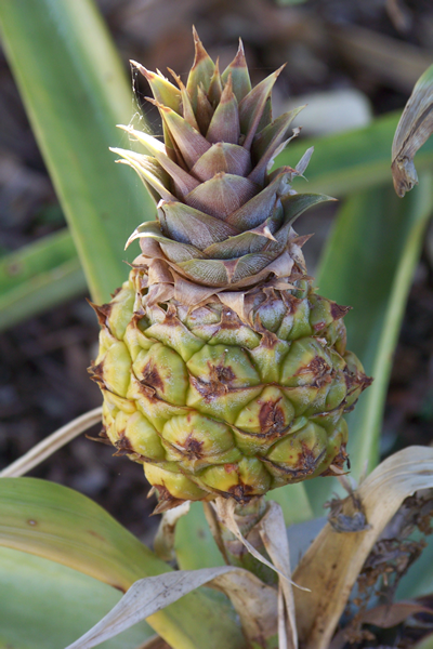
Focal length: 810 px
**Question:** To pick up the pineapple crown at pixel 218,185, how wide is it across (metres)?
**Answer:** 0.069 metres

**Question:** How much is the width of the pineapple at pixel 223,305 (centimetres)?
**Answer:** 9.7 centimetres

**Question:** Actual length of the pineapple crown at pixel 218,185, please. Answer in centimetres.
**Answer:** 10.6 centimetres

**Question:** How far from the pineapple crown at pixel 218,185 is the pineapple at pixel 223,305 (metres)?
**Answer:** 0.046 metres

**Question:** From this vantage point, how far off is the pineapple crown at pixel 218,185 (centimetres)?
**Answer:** 30.7 centimetres

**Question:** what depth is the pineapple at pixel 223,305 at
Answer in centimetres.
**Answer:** 31.6 centimetres

